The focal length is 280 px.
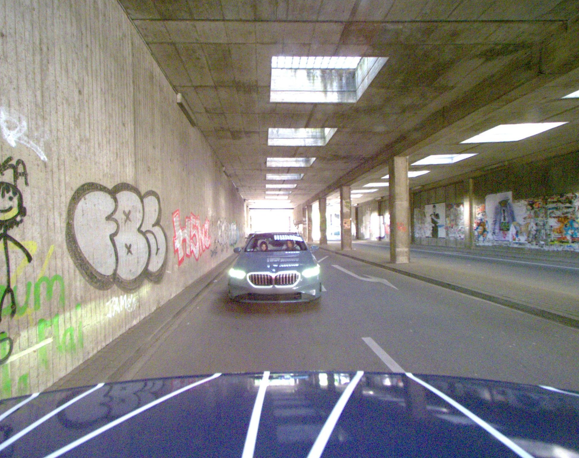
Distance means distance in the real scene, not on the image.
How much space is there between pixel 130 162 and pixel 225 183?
435 inches

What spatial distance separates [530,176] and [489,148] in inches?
175

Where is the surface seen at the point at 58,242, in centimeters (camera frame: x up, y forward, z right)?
(-14, 267, -241)

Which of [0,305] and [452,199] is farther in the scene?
[452,199]

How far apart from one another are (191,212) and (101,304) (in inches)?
189

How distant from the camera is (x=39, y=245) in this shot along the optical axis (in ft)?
7.97

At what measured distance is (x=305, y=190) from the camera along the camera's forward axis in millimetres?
23366

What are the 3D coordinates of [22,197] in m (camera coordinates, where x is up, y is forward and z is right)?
(0.28, 2.26, -2.38)

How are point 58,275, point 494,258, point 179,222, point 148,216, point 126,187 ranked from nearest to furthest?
point 58,275, point 126,187, point 148,216, point 179,222, point 494,258

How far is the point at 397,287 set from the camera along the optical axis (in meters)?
7.83

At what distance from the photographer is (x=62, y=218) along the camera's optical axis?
274cm

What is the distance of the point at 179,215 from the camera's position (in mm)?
6694

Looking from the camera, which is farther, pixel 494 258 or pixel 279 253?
pixel 494 258

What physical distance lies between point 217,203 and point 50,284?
991cm

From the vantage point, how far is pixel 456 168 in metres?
16.8

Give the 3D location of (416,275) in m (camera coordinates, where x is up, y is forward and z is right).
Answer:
(-1.45, 9.05, 3.93)

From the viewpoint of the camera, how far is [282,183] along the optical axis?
19350 mm

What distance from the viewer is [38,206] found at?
94.9 inches

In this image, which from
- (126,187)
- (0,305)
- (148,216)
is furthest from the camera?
(148,216)

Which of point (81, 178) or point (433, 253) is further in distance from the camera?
point (433, 253)

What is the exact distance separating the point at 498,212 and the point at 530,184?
7.66ft

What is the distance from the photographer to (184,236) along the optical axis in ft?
23.3

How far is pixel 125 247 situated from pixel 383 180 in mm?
18434
